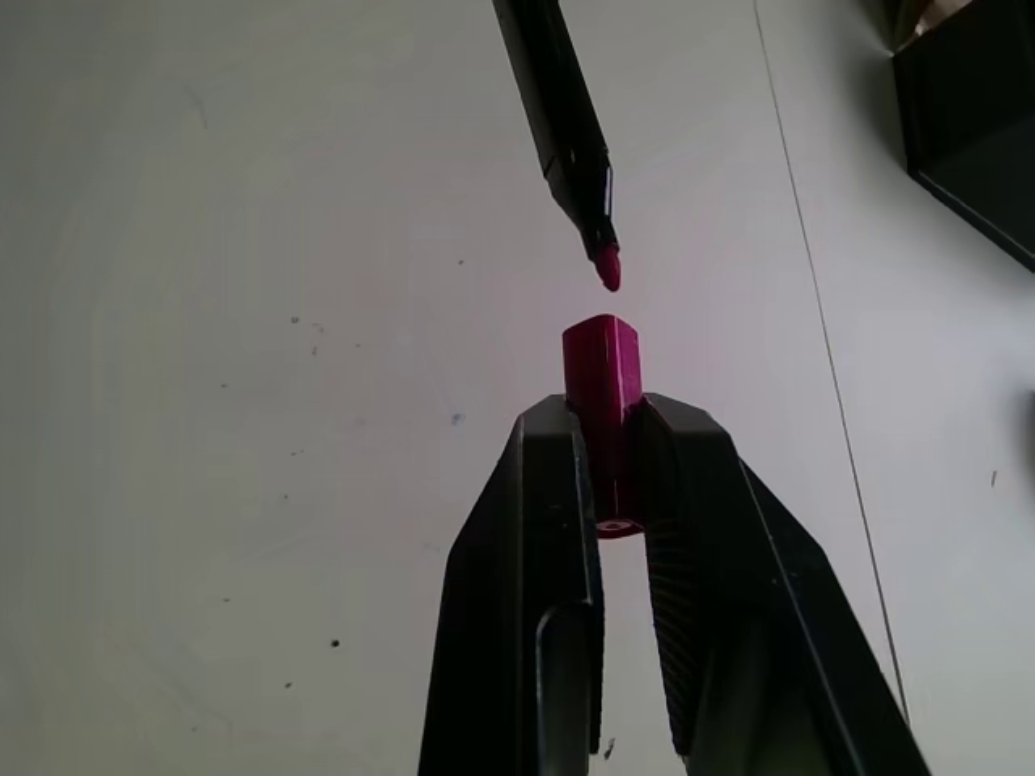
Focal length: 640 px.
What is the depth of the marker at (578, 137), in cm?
10.4
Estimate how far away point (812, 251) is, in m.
0.316
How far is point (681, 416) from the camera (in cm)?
8.6
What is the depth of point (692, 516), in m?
0.067
